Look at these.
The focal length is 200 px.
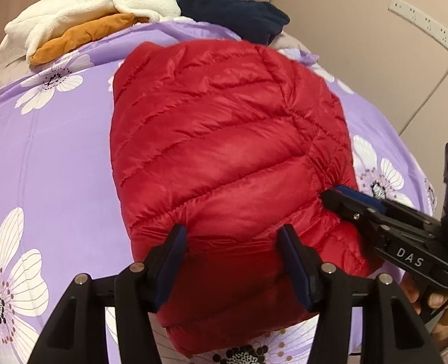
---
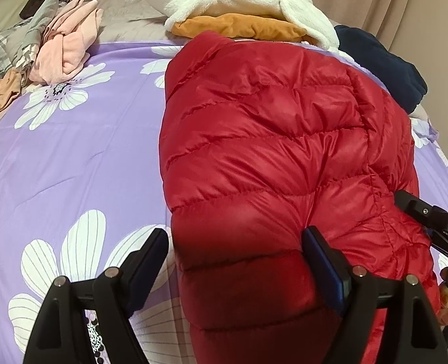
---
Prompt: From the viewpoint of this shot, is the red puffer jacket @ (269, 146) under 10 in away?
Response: Yes.

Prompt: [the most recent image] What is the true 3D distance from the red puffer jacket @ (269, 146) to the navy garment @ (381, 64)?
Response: Looks like 20.3 in.

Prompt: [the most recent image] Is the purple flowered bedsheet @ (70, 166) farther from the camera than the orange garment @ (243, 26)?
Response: No.

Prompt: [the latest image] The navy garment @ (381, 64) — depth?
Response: 12.8 in, roughly.

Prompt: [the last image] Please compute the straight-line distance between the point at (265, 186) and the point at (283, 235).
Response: The distance is about 1.0 in.

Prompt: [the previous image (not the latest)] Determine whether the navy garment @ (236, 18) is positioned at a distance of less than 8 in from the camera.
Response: No.

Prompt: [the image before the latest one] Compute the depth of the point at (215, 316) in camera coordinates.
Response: Looks like 3.9 in.

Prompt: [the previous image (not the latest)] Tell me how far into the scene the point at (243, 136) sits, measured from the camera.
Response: Roughly 4.8 in from the viewpoint.

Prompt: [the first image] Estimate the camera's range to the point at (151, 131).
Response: That's 5.1 in.

